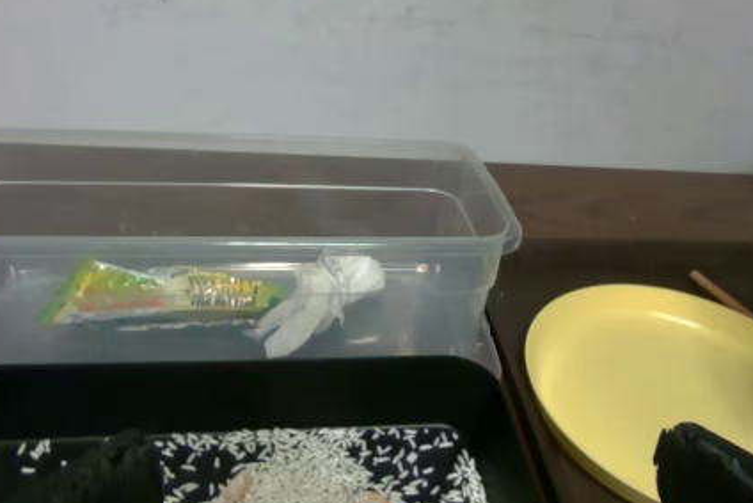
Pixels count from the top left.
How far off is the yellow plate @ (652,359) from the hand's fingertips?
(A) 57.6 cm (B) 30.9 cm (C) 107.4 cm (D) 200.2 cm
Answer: B
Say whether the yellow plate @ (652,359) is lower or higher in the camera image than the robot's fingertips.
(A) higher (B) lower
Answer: A
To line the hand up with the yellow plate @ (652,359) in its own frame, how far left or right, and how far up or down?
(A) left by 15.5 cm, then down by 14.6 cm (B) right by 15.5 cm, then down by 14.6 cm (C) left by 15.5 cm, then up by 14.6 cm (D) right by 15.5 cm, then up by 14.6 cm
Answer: B
